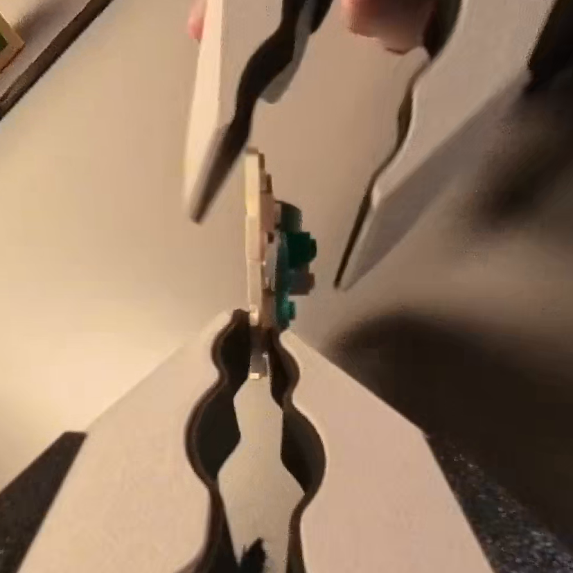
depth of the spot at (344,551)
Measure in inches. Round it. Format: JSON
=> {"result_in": 3}
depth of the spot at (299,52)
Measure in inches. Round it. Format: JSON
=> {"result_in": 8}
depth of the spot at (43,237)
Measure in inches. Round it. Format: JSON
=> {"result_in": 12}
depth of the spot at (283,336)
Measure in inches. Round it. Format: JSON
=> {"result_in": 5}
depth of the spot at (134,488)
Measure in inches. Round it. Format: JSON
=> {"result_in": 3}
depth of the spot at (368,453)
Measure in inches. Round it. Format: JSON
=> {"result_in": 4}
